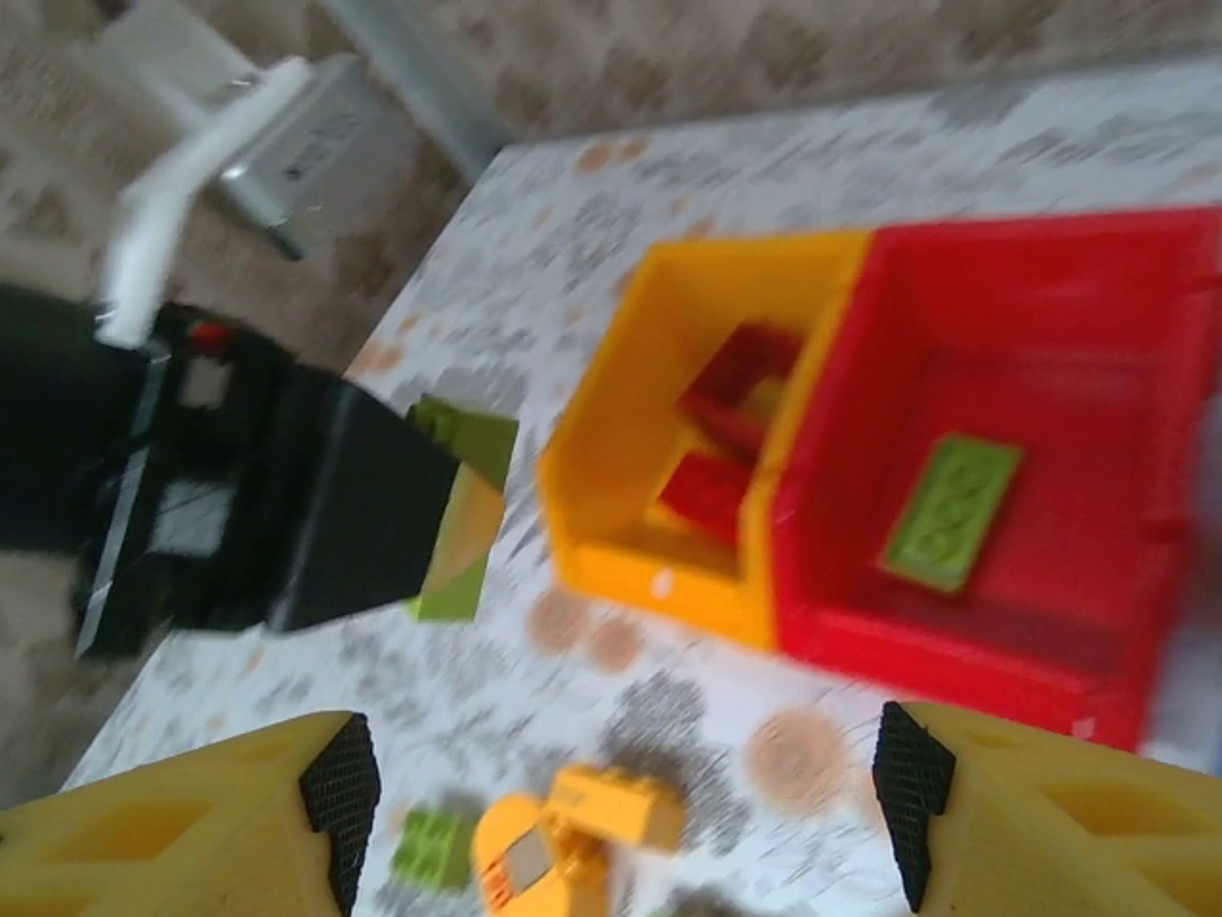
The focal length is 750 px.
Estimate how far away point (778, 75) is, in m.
0.55
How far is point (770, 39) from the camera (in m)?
0.52
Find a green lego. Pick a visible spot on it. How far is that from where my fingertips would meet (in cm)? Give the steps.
Where the fingertips would meet: at (626, 742), depth ≈ 9.3 cm
Green lego: at (951, 509), depth ≈ 30.3 cm
Forward = object depth − fingertip depth = 30.3 − 9.3 = 21.0 cm
Right of the fingertips ≈ 13.5 cm
Down from the fingertips ≈ -1.5 cm
Straight-line distance = √(forward² + right² + down²) = √(21.0² + 13.5² + (-1.5)²) = 25.0 cm
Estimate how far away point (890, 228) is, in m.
0.31
